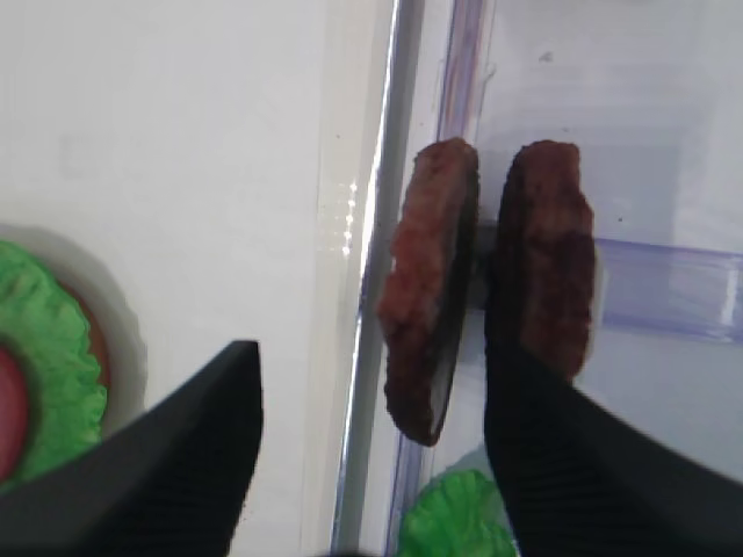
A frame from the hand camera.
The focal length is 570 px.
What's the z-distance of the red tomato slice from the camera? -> 22 cm
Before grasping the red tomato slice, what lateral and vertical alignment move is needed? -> left by 14 cm and down by 7 cm
